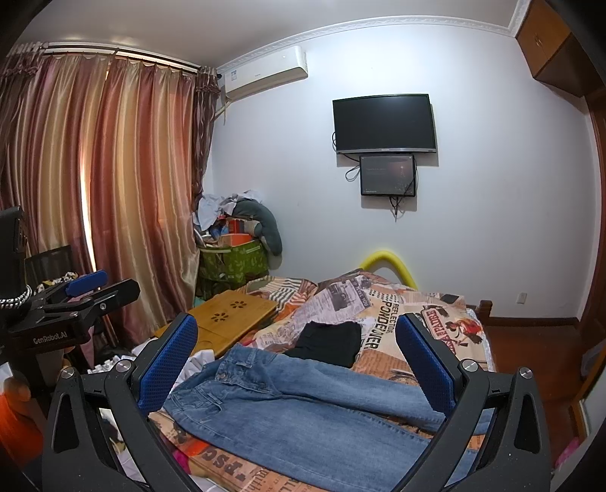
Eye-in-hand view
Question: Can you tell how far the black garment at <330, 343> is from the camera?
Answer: 686 millimetres.

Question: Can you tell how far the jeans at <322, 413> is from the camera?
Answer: 331 millimetres.

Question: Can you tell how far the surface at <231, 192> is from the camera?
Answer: 2144 millimetres.

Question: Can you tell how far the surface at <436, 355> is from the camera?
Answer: 77 millimetres.

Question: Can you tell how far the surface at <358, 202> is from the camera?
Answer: 1623 millimetres.

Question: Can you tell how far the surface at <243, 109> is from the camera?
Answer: 1861 millimetres.

